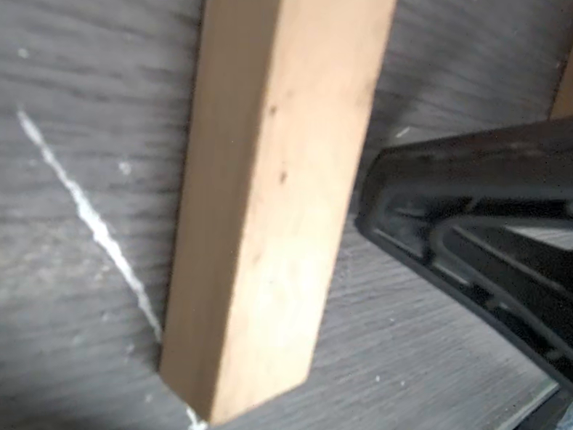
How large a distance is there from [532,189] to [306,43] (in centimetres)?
5.1

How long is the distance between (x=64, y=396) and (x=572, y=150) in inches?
3.58

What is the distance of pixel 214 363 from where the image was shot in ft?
0.23

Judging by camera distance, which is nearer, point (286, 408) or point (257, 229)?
point (257, 229)

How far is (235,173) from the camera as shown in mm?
66

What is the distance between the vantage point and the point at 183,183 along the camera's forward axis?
0.07m

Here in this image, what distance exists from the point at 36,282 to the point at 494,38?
0.13 metres

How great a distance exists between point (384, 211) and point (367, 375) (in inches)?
2.51

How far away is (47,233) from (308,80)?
3.8 cm

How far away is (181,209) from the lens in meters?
0.07

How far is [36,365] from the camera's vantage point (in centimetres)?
6.0

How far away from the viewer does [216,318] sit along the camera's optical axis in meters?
0.07

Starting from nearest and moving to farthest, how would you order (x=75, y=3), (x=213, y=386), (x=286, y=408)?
(x=75, y=3), (x=213, y=386), (x=286, y=408)

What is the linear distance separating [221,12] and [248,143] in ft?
0.05

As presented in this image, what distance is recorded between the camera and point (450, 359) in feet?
0.68

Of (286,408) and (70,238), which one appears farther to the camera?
(286,408)

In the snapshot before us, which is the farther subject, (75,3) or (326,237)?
(326,237)

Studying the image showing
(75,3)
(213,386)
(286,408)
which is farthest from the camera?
(286,408)

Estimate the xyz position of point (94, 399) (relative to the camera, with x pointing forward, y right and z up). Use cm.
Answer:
(7.0, -2.9, -2.7)

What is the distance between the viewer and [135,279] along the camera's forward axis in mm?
70

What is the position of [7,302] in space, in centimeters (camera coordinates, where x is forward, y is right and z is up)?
(5.4, -3.4, -1.0)

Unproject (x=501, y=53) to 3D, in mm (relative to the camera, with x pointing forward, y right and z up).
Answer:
(146, 52, 39)

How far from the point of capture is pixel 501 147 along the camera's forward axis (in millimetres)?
101
